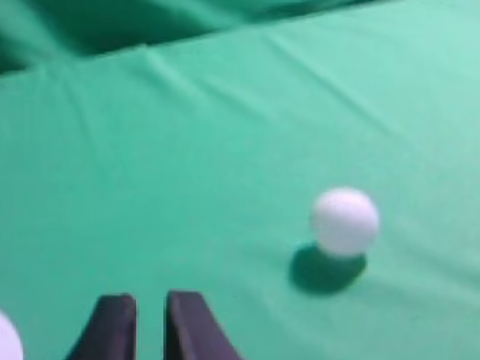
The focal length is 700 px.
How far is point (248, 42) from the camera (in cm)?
75.1
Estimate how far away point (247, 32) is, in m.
0.78
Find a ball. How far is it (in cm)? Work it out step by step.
Position in the image: (346, 214)
Opposite edges: (345, 188), (345, 257)
Size in the image = 257 − 188 = 69 px
True size ≈ 4.0 cm
Distance from the camera = focal length × true size ÷ size in the image = 700 × 4.0 ÷ 69 = 40.6 cm
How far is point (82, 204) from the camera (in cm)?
50.9
